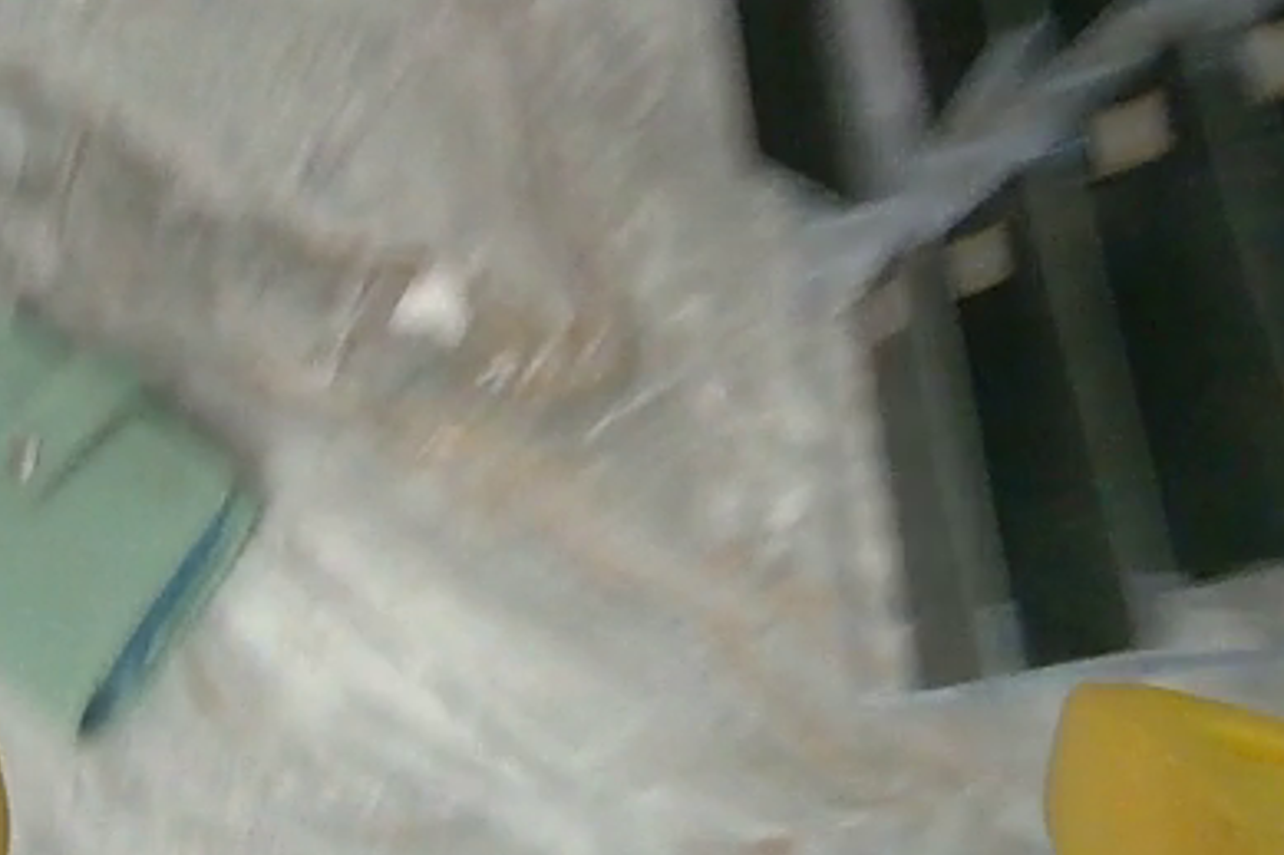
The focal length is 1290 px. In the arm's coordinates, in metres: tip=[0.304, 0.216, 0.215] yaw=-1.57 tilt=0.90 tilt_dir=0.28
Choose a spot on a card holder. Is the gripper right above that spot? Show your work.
Card holder: at (51, 516)
Spot straight below the gripper: (847, 797)
Error right in the image: about -0.200 m
Error up in the image: about 0.075 m
Image right, in the arm's axes = (cos(yaw), sin(yaw)) = (cos(-1.57), sin(-1.57)) = (0.001, -1.000)
Image up, in the arm's axes = (-sin(yaw), cos(yaw)) = (1.000, 0.001)
Move = error right * image right + error up * image up = -0.200 * (0.001, -1.000) + 0.075 * (1.000, 0.001) = (0.075, 0.200) m
New position = tip + move = (0.304, 0.216) + (0.075, 0.200) = (0.379, 0.416) m
Length of the move = sqrt(0.075^2 + 0.200^2) = 0.214 m
Lined up (within 0.02 m)? 0.214 >= 0.02, so no
